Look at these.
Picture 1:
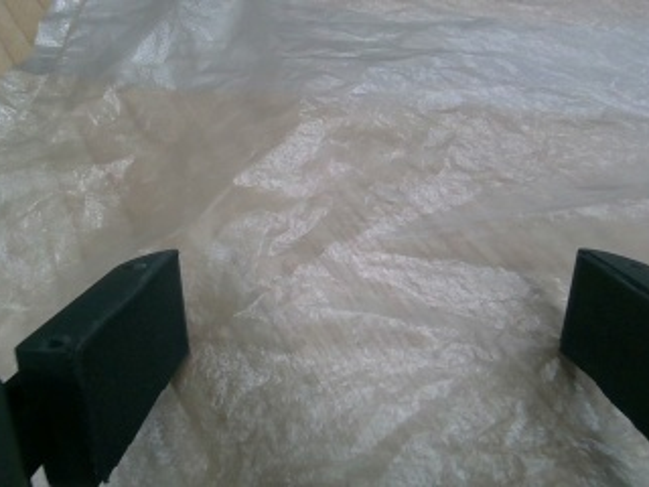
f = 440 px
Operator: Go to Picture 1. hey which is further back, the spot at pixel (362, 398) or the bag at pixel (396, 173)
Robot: I think the bag at pixel (396, 173).
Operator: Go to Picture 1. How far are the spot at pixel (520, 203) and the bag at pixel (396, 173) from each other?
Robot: The distance is about 1.3 inches.
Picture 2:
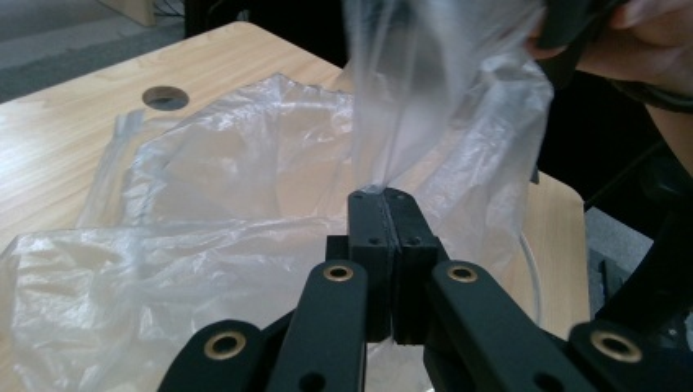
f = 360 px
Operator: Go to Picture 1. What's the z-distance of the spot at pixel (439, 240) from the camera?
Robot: The spot at pixel (439, 240) sits about 4.3 inches away.
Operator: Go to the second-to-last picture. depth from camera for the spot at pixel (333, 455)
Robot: 3.5 inches or so.
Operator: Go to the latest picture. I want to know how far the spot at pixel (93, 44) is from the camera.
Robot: That's 60.1 inches.
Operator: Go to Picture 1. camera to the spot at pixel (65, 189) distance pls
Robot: Looks like 4.8 inches.
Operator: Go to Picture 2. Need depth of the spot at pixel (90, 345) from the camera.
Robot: The camera is 8.3 inches from the spot at pixel (90, 345).
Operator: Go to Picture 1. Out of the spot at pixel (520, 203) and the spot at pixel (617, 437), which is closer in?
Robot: The spot at pixel (617, 437) is nearer the lens.
